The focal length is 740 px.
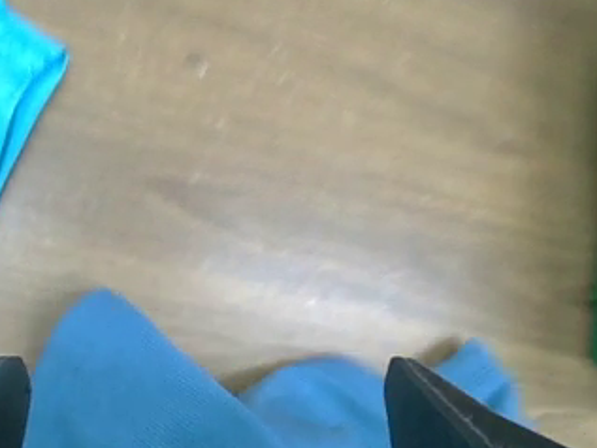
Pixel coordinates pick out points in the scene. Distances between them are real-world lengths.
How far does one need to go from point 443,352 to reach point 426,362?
10mm

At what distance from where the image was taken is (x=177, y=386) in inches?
10.51

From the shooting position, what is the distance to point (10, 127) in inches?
10.77

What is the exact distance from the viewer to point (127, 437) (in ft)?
0.85

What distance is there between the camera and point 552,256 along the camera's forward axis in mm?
383

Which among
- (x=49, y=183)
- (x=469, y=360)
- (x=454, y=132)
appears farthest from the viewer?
(x=454, y=132)

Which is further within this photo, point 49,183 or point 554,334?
point 554,334

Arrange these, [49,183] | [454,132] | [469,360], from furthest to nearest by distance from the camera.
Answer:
1. [454,132]
2. [469,360]
3. [49,183]

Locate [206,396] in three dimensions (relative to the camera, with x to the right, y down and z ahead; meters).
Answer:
(-0.034, 0.063, 0.266)

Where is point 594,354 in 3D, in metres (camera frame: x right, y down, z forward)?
(0.149, 0.067, 0.381)

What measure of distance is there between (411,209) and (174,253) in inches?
4.58

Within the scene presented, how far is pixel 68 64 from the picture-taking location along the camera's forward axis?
299 millimetres

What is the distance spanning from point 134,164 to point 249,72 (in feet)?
0.22

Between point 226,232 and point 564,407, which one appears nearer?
point 226,232

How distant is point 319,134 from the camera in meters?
0.34

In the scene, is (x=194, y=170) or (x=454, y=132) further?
(x=454, y=132)

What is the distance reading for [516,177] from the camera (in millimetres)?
380

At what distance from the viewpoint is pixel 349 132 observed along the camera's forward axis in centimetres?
34.6

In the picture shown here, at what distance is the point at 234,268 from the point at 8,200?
9.7cm

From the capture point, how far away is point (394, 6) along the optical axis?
363mm

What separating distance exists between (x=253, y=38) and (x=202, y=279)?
109 mm

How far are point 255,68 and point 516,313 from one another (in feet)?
0.57

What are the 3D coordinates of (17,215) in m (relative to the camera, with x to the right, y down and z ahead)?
(-0.111, -0.003, 0.284)
